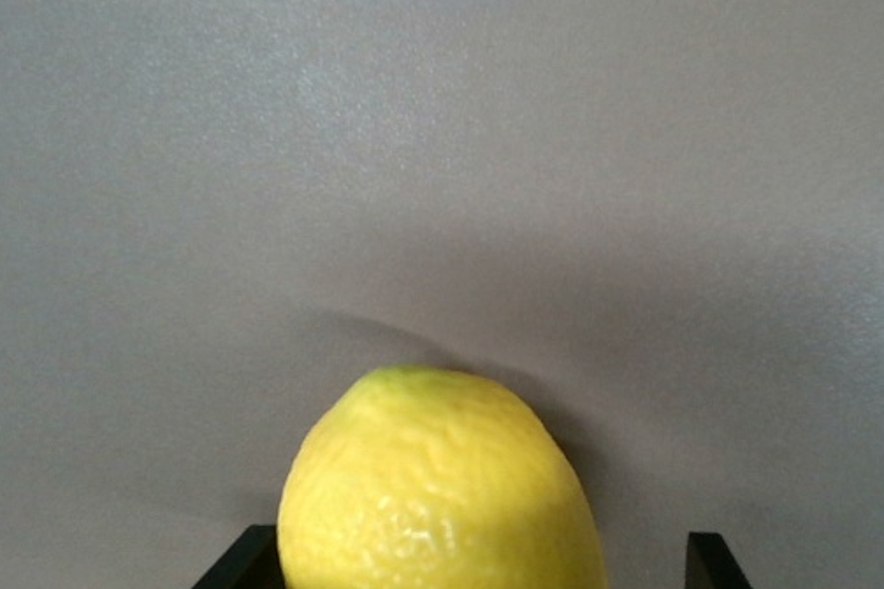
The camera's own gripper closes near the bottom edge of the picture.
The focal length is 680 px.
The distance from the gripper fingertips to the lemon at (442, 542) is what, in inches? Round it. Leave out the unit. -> 2
